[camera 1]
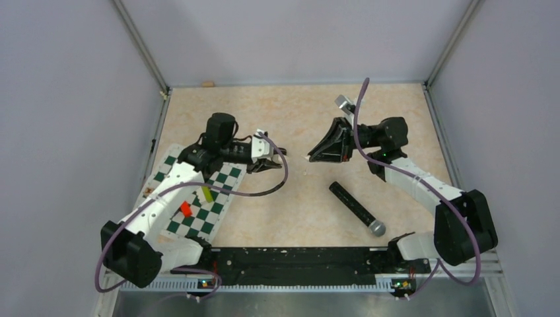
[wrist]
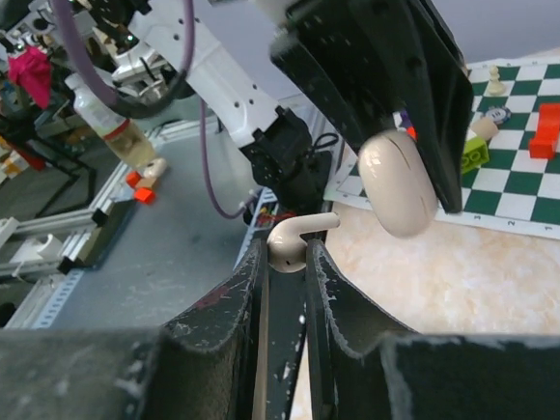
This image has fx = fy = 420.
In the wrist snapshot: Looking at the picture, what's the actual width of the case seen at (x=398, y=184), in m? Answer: 0.031 m
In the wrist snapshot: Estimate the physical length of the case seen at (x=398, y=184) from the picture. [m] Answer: 0.053 m
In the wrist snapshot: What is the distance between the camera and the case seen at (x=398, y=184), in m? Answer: 0.203 m
